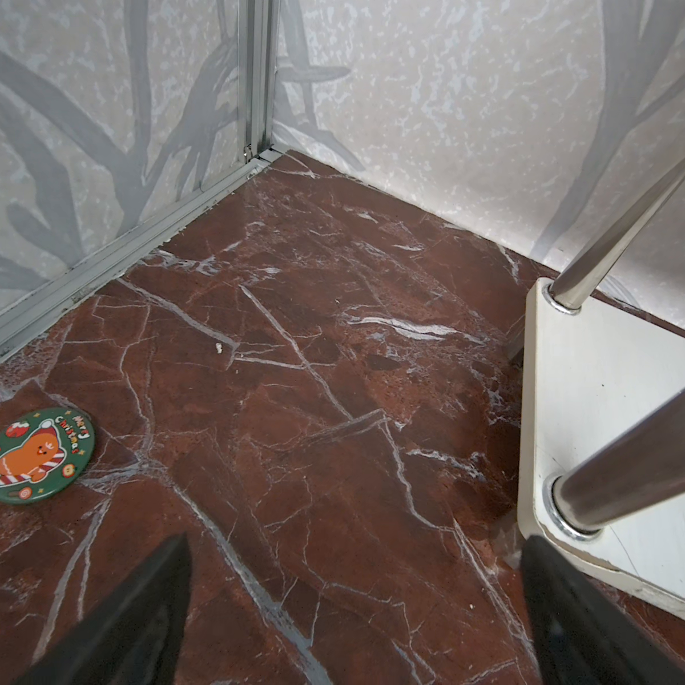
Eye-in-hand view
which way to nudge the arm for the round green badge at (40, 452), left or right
left
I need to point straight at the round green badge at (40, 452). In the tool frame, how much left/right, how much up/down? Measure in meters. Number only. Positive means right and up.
[-0.164, -0.050]
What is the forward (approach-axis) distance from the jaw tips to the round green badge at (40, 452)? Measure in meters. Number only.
0.095
